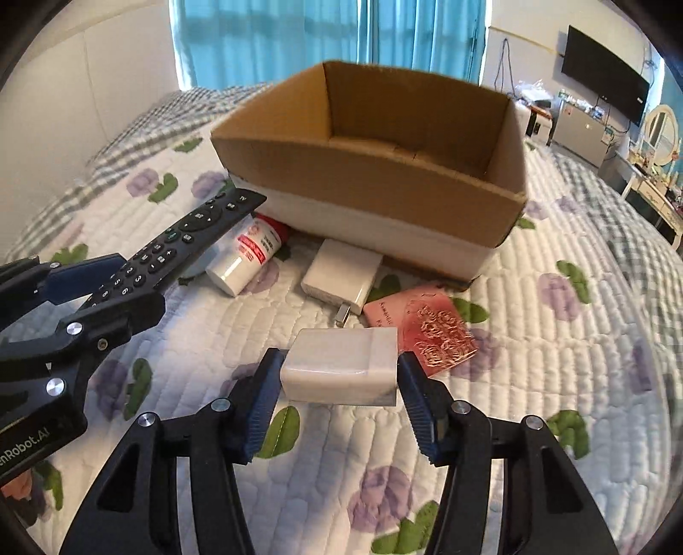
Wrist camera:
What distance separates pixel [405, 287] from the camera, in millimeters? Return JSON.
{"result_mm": 210}
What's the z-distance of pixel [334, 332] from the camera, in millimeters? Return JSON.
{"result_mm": 130}
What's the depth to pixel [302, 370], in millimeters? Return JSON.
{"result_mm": 107}
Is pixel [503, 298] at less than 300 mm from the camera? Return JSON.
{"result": true}
